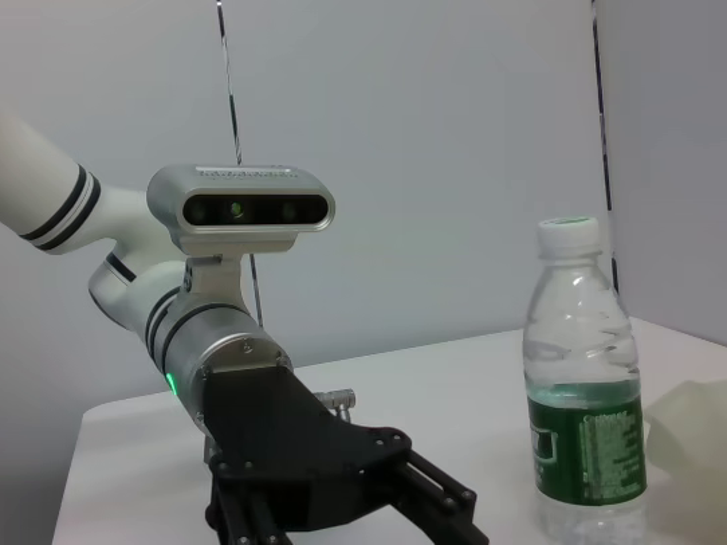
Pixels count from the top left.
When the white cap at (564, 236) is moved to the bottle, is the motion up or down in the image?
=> down
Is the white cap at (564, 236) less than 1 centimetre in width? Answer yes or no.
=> no
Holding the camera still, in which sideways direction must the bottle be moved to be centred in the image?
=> left
